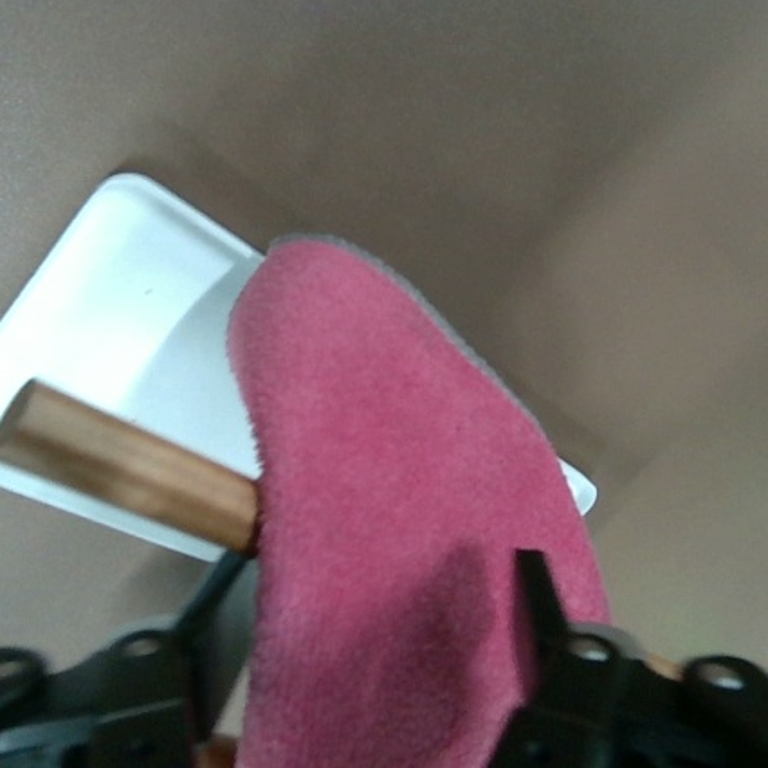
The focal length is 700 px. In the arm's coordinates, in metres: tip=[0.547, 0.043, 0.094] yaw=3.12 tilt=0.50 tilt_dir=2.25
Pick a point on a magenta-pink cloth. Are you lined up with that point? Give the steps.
Magenta-pink cloth: pixel (410, 475)
Spot straight below the gripper: (385, 607)
Offset right in the picture: about 0.010 m
Offset up in the picture: about 0.028 m
Picture right, in the arm's axes = (cos(yaw), sin(yaw)) = (cos(3.12), sin(3.12)) = (-1.000, 0.022)
Picture up, in the arm's axes = (-sin(yaw), cos(yaw)) = (-0.022, -1.000)
Move = offset right * picture right + offset up * picture up = 0.010 * (-1.000, 0.022) + 0.028 * (-0.022, -1.000) = (-0.011, -0.028) m
Goal = tip + move = (0.547, 0.043) + (-0.011, -0.028) = (0.536, 0.015) m
Length of the move = sqrt((-0.011)^2 + (-0.028)^2) = 0.030 m
Lined up (within 0.02 m)? 0.030 >= 0.02, so no
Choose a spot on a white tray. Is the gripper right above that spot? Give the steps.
White tray: pixel (118, 321)
Spot straight below the gripper: (385, 607)
Offset right in the picture: about -0.055 m
Offset up in the picture: about 0.042 m
Picture right, in the arm's axes = (cos(yaw), sin(yaw)) = (cos(3.12), sin(3.12)) = (-1.000, 0.022)
Picture up, in the arm's axes = (-sin(yaw), cos(yaw)) = (-0.022, -1.000)
Move = offset right * picture right + offset up * picture up = -0.055 * (-1.000, 0.022) + 0.042 * (-0.022, -1.000) = (0.054, -0.043) m
Goal = tip + move = (0.547, 0.043) + (0.054, -0.043) = (0.601, 0.000) m
Length of the move = sqrt(0.054^2 + (-0.043)^2) = 0.069 m
Lined up (within 0.02 m)? 0.069 >= 0.02, so no
